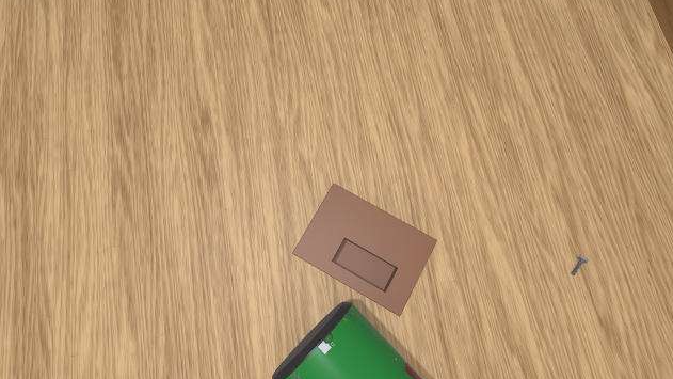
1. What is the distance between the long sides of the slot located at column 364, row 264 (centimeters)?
about 2.1 centimeters
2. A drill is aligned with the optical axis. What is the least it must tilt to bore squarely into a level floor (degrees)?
about 12°
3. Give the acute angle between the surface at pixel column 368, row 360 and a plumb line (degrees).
about 52°
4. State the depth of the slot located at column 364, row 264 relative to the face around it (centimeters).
about 1.7 centimeters
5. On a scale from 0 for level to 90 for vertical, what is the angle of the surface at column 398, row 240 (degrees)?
about 0°
